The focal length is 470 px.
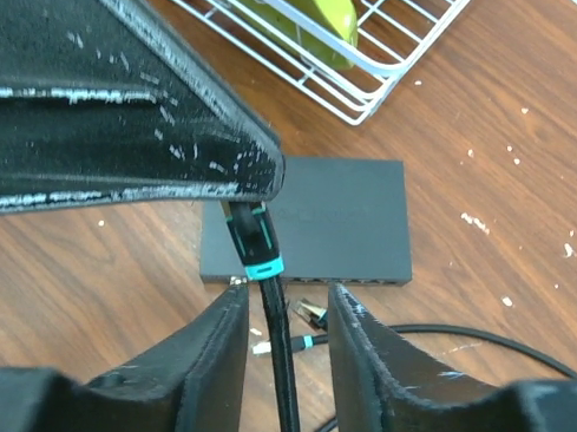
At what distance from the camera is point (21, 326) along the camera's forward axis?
0.337 m

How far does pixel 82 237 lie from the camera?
0.364 m

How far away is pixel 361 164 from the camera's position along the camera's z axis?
376 millimetres

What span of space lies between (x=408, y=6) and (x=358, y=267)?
27.7cm

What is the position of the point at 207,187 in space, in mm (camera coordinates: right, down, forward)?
(-19, -7, 108)

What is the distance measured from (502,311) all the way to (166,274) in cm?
26.7

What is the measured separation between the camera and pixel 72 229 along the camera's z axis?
1.200 feet

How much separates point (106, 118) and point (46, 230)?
309mm

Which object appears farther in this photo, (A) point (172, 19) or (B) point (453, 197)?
(A) point (172, 19)

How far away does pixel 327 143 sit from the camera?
0.409m

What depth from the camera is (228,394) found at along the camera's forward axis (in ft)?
0.309

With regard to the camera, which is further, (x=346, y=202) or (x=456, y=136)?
(x=456, y=136)

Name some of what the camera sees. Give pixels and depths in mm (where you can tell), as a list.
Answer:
- thin black cable [289,420]
- brown wooden table [517,124]: 431 mm
- teal band [264,269]
- small flat matte-black rectangular box [316,224]: 356 mm
- switch port [310,281]: 354 mm

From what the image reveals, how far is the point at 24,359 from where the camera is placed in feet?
1.079

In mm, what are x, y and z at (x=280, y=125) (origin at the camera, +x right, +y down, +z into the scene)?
(-7, -79, 412)

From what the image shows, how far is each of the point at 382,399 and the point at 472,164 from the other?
38.7cm

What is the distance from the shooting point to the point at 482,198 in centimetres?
40.1

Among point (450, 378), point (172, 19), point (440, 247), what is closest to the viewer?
point (450, 378)
